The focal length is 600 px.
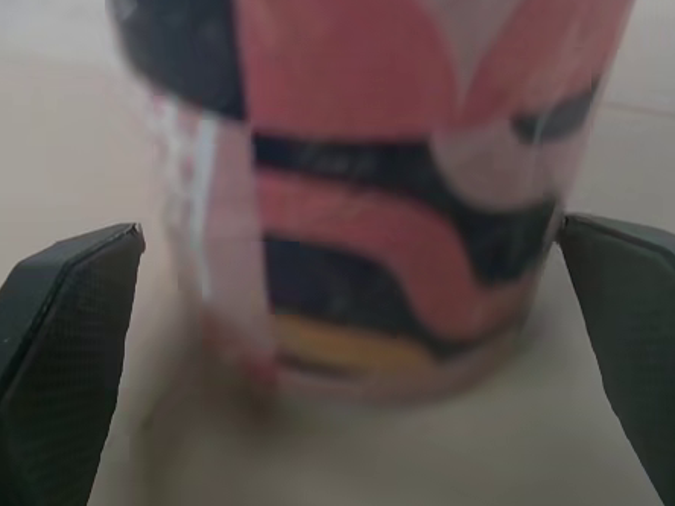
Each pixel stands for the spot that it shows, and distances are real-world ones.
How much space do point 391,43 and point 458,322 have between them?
4.6 cm

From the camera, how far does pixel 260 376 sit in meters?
0.103

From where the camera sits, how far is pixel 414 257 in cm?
7.8

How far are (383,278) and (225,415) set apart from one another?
0.128ft

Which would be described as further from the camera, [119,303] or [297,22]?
[119,303]

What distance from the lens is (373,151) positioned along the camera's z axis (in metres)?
0.067

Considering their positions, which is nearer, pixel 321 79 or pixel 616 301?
pixel 321 79

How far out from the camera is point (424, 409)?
0.101 meters

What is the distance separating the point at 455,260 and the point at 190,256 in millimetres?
39

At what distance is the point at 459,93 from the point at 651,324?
0.039m

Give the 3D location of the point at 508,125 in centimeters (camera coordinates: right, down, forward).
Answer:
(1.9, -1.4, 6.8)

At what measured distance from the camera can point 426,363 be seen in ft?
0.316

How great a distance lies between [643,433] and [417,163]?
1.79 inches

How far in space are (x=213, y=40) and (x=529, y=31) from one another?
0.033 metres

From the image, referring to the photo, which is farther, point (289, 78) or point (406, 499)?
point (406, 499)

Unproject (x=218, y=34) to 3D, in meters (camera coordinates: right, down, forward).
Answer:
(-0.012, -0.023, 0.060)

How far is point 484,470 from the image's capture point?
92 mm

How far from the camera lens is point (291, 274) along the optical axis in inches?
3.23

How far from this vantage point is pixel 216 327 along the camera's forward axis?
0.333 ft

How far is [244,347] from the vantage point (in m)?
0.101

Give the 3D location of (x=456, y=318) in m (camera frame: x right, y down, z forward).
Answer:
(0.017, 0.010, 0.090)
